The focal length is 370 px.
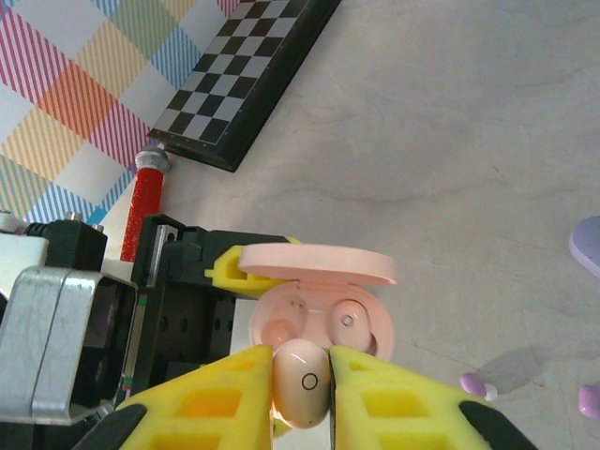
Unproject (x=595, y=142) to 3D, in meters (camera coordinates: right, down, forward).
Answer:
(0.279, -0.078, 0.339)

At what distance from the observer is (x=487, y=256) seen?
33.9cm

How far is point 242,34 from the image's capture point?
1.986 ft

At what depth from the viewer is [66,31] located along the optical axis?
537 millimetres

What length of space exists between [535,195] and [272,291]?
0.30m

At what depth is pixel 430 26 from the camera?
490 millimetres

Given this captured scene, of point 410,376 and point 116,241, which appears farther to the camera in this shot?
point 116,241

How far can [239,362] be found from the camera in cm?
8.0

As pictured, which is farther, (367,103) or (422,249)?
(367,103)

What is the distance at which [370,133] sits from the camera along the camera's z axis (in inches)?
17.99

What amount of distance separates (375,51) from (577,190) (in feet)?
1.04

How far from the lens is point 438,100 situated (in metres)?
0.43

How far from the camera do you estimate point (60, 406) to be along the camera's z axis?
95mm

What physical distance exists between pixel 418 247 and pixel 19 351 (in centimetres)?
33.8

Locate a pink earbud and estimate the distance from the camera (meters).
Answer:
(302, 370), 0.083 meters

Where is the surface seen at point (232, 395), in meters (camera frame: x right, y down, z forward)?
(-0.012, 0.032, 0.069)

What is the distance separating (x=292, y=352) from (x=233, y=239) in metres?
0.09

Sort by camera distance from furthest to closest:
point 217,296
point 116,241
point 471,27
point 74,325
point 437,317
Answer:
point 116,241 → point 471,27 → point 437,317 → point 217,296 → point 74,325
